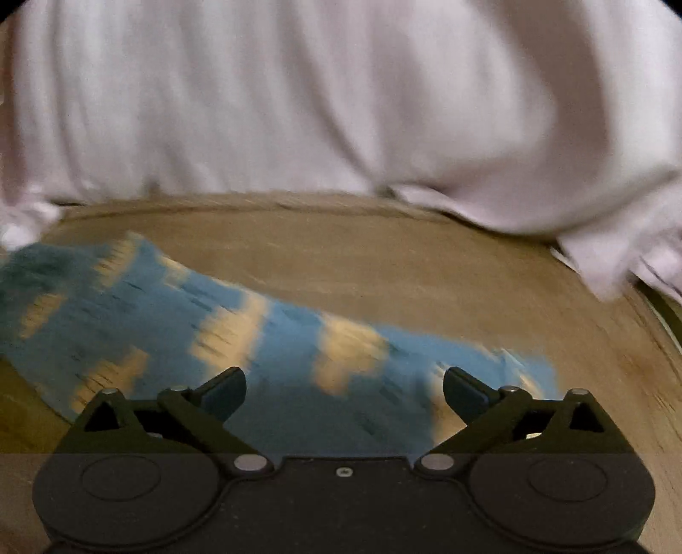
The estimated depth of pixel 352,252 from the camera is 34.4 centimetres.
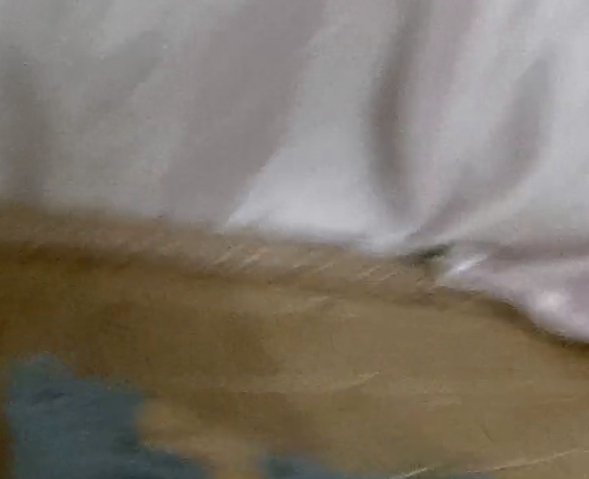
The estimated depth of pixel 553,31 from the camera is 41.2 centimetres.
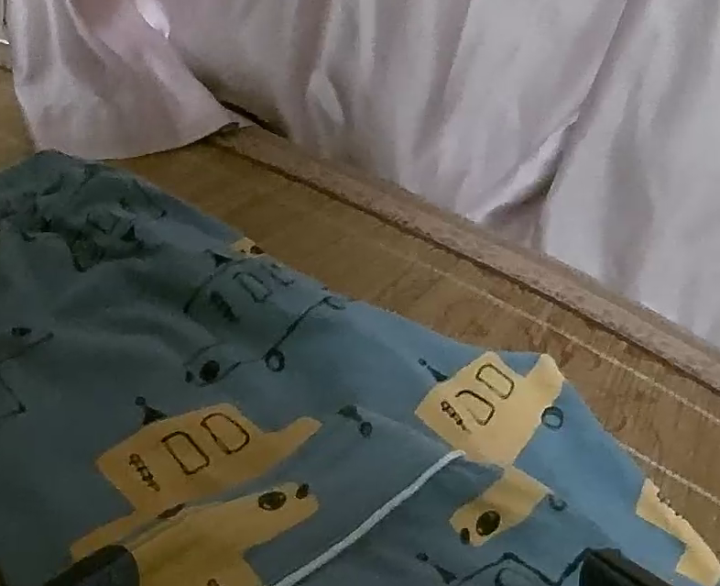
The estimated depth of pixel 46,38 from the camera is 37.9 centimetres.
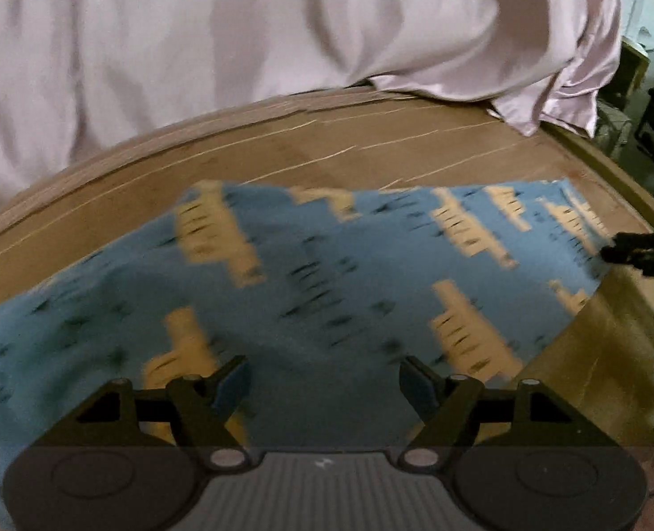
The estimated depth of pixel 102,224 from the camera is 27.2 centimetres.
